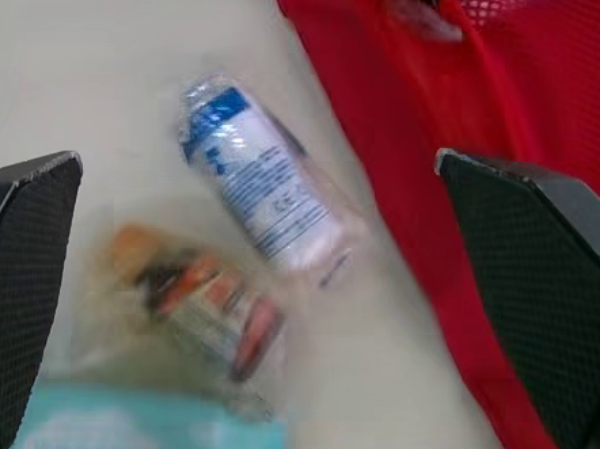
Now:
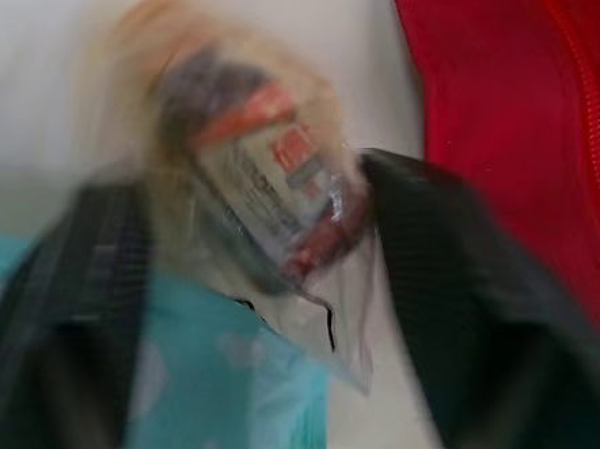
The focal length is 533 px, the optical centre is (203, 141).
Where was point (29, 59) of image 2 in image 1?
[76, 241]
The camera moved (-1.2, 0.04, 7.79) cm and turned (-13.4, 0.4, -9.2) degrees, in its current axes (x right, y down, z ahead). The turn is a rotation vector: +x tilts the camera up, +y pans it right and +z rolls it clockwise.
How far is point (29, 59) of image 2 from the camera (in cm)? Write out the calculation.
Match in image 1: (76, 241)
Lens distortion: small
With the camera's turn undone = (76, 241) rotated by (13.4, -0.4, 9.2) degrees = (69, 94)
Disparity in x = 69 - 29 = 40 px
Pixels from centre = 69 - 203 = -134 px
Depth = (focal length * move right - pixels from centre * move ahead) / disparity = (533 * (-1.2) - (-134) * 7.79) / 40 = (-639.6 - (-1043.86)) / 40 = 404.26 / 40 = 10.1 cm
